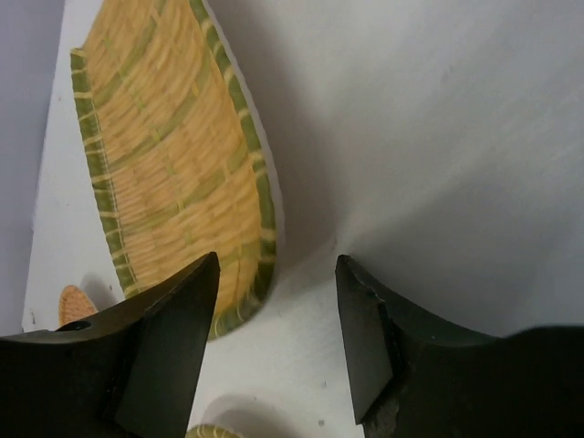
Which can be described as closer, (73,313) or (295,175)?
(295,175)

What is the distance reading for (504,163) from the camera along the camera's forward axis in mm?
105

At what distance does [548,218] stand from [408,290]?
5.1 cm

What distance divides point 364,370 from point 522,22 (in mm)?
105

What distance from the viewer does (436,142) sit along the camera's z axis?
11.7 cm

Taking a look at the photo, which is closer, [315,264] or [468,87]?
[468,87]

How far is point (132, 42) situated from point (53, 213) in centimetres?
33.9

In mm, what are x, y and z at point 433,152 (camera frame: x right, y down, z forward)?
(47, -24, 118)

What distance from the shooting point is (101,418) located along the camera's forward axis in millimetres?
65

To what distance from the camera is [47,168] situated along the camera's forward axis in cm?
44.3

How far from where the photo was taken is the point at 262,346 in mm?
197

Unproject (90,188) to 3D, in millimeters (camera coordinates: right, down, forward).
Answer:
(-195, -35, 344)

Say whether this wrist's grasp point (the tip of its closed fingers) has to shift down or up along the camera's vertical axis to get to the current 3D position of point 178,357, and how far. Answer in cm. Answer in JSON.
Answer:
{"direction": "down", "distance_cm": 2.0}

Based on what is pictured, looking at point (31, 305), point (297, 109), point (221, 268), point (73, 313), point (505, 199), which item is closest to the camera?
point (505, 199)

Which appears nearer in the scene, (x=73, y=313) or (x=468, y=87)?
(x=468, y=87)

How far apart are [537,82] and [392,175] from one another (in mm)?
49

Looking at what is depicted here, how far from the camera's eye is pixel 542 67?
9.5cm

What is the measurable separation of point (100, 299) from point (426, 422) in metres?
0.387

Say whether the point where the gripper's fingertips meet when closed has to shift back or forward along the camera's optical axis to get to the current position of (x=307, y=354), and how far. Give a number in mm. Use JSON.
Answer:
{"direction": "forward", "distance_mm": 24}

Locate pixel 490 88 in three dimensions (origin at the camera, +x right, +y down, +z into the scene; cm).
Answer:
(5.8, -4.0, 10.4)

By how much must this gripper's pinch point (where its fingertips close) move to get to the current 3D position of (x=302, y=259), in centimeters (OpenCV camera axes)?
(1.1, 0.0, 1.7)

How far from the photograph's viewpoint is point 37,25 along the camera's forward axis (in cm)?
35.9

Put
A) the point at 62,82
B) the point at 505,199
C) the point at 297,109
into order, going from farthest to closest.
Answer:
the point at 62,82 > the point at 297,109 > the point at 505,199

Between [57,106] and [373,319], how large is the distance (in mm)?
429

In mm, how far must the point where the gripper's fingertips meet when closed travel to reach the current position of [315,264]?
21

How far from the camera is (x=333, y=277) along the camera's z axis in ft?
0.509

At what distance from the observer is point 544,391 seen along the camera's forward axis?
0.111 feet
